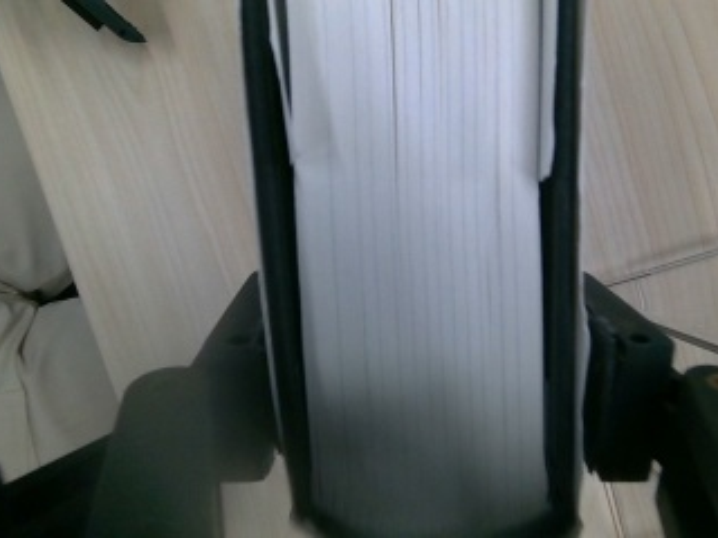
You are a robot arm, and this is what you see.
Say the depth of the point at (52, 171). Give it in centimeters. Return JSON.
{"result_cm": 27.8}
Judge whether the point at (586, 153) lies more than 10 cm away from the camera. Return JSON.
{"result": true}
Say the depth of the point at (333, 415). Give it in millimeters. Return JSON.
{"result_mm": 74}
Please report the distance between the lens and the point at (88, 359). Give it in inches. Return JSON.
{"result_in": 14.4}
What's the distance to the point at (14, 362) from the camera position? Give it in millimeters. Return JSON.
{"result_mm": 362}
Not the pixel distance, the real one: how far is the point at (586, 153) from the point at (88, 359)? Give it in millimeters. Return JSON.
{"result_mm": 366}
